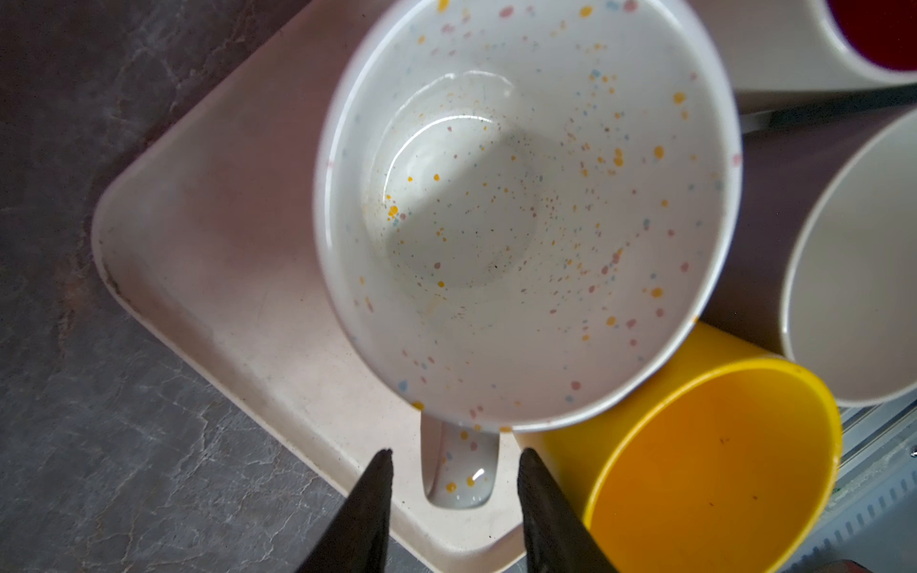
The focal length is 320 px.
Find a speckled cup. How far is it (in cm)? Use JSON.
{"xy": [479, 247], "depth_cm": 13.7}
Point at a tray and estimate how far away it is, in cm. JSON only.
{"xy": [202, 223], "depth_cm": 13.7}
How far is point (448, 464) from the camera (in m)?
0.086
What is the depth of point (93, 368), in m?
0.147
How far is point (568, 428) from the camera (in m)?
0.092
